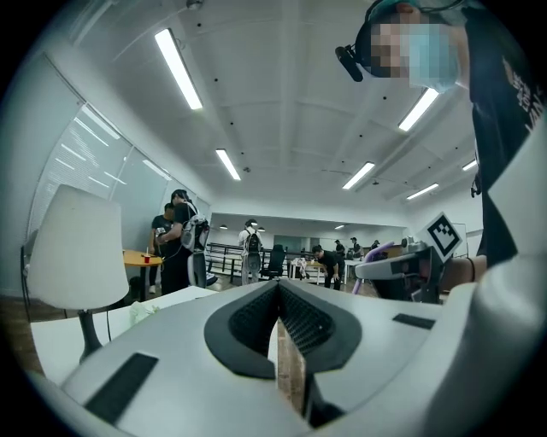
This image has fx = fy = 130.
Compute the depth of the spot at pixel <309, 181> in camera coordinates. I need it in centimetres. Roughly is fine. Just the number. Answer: 478
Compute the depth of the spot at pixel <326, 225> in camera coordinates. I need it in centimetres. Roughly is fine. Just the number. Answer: 584
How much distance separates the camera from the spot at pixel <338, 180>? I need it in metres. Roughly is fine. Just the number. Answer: 4.40
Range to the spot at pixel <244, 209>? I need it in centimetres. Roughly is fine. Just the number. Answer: 460
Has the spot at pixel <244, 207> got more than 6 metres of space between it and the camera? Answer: no
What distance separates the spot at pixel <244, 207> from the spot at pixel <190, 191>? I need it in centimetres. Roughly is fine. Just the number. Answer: 195
